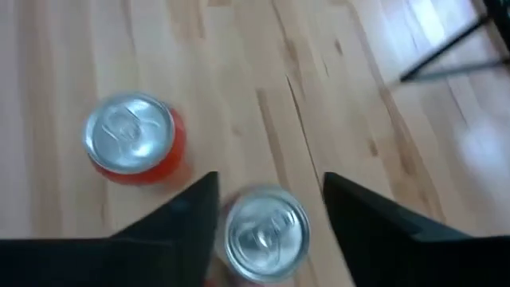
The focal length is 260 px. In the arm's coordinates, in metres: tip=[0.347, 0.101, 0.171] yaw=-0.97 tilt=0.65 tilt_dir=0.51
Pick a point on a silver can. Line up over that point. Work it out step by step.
Silver can: pixel (263, 240)
Spot straight below the gripper: (263, 195)
Gap right in the image ≈ -0.001 m
Gap up in the image ≈ -0.027 m
Image right, in the arm's axes = (cos(yaw), sin(yaw)) = (cos(-0.97), sin(-0.97)) = (0.565, -0.825)
Image up, in the arm's axes = (-sin(yaw), cos(yaw)) = (0.825, 0.565)
Move = gap right · image right + gap up · image up = -0.001 · (0.565, -0.825) + (-0.027) · (0.825, 0.565) = (-0.023, -0.014) m
Goal = tip + move = (0.347, 0.101) + (-0.023, -0.014) = (0.324, 0.087) m
Length of the move = √((-0.023)² + (-0.014)²) = 0.027 m
Lined up already (within 0.02 m)? 0.027 ≥ 0.02, so no
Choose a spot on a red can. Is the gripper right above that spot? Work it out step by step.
Red can: pixel (133, 131)
Spot straight below the gripper: (263, 195)
Gap right in the image ≈ -0.084 m
Gap up in the image ≈ 0.038 m
Image right, in the arm's axes = (cos(yaw), sin(yaw)) = (cos(-0.97), sin(-0.97)) = (0.565, -0.825)
Image up, in the arm's axes = (-sin(yaw), cos(yaw)) = (0.825, 0.565)
Move = gap right · image right + gap up · image up = -0.084 · (0.565, -0.825) + 0.038 · (0.825, 0.565) = (-0.016, 0.091) m
Goal = tip + move = (0.347, 0.101) + (-0.016, 0.091) = (0.331, 0.192) m
Length of the move = √((-0.016)² + 0.091²) = 0.092 m
Lined up (within 0.02 m)? 0.092 ≥ 0.02, so no
